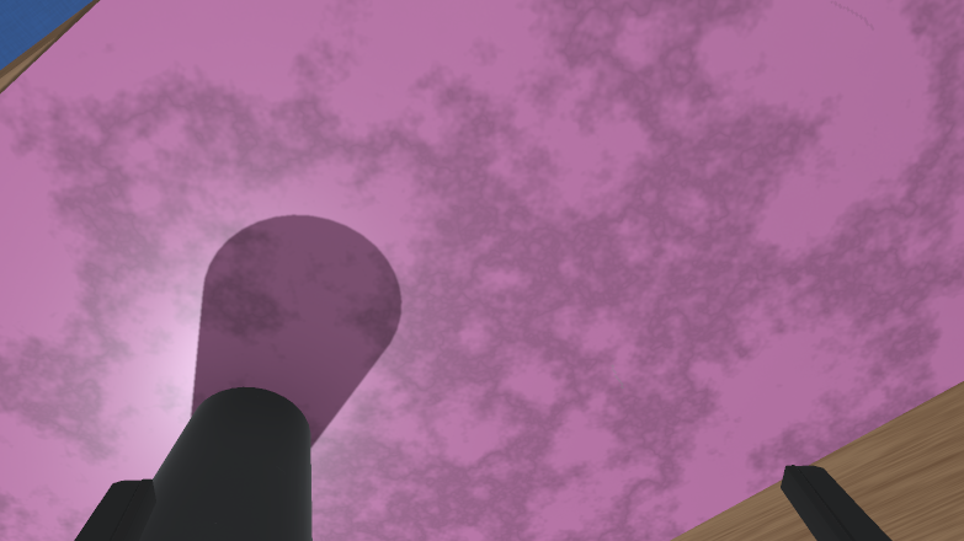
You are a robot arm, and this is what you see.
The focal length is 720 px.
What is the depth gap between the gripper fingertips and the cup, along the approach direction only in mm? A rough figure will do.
The forward distance from the fingertips along the approach axis to the cup is 90 mm.
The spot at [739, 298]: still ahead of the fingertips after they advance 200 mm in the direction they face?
no
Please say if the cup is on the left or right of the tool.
To reach the cup, the hand has to go left.
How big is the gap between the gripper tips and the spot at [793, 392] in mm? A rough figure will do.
Measured from the fingertips, the spot at [793, 392] is 216 mm away.
